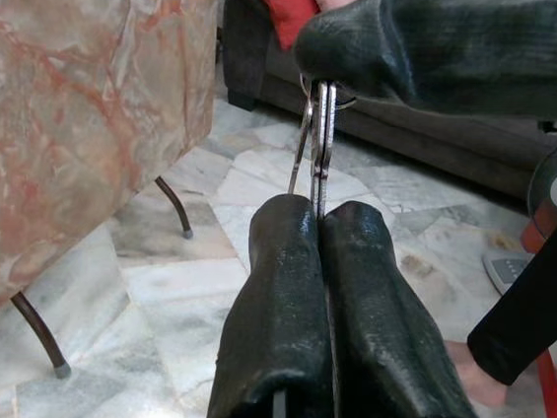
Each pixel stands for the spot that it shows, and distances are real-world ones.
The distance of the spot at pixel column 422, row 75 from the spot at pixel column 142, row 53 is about 77 centimetres.
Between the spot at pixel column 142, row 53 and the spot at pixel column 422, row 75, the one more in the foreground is the spot at pixel column 422, row 75.
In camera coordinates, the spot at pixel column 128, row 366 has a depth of 85 centimetres.
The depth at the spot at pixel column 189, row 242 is 114 centimetres.
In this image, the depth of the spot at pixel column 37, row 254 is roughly 68 centimetres.
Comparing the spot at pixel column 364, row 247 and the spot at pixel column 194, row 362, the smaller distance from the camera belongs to the spot at pixel column 364, row 247.
